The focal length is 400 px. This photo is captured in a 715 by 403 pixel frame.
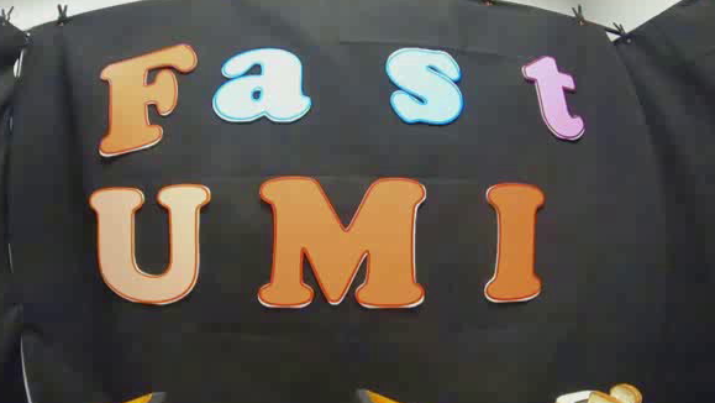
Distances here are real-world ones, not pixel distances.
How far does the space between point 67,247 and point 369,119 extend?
0.793 m

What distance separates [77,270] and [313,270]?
0.581 metres

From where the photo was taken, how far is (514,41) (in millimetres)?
893

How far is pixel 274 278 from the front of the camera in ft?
2.447

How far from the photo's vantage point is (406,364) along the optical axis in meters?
0.725

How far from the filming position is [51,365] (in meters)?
0.699

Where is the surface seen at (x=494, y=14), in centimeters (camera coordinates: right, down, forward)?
(39.9, -56.4, 91.0)

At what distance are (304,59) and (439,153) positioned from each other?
0.374m

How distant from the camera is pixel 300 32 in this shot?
84.7cm

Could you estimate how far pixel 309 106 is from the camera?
0.817 meters

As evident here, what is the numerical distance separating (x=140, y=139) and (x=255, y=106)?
0.903 ft

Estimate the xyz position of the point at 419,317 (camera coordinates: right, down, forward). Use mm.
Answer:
(130, 252, 745)

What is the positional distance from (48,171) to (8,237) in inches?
9.78

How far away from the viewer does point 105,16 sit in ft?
2.678

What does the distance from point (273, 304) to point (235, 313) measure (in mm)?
86

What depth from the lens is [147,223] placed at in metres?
0.758

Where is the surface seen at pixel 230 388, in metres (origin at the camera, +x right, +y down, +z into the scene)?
(-0.251, 0.449, 0.713)

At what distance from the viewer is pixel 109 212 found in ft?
2.473
